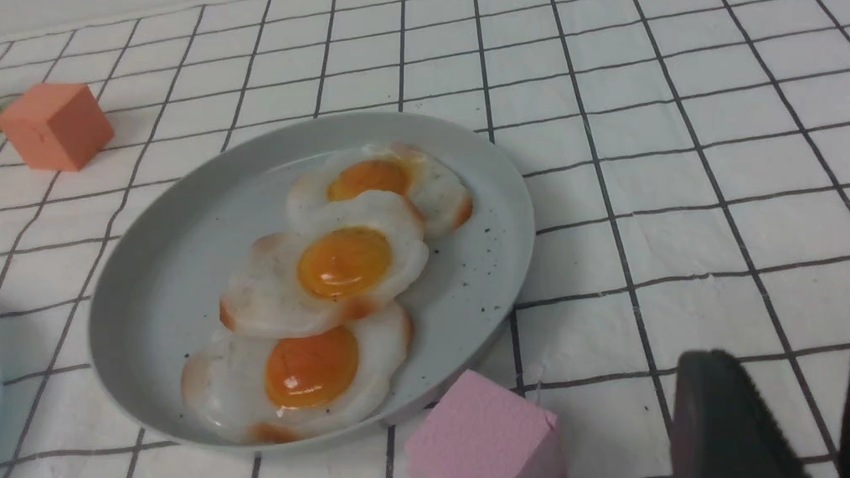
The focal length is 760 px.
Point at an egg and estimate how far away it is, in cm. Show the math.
Pixel: (345, 260)
Edge pixels: (220, 311), (423, 229)
Span in pixels = sqrt((423 - 220)**2 + (311 - 229)**2) = 219 px
True span ~ 8.7 cm
Depth = focal length * true span / span in pixels = 760 * 8.7 / 219 = 30.2 cm
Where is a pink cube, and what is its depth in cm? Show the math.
Pixel: (483, 445)
Edge pixels: (408, 440), (559, 440)
Span in pixels = 559 - 408 = 151 px
True span ~ 4.3 cm
Depth = focal length * true span / span in pixels = 760 * 4.3 / 151 = 21.6 cm
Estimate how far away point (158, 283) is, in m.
0.341
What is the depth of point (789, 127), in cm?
35.0
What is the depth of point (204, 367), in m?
0.293
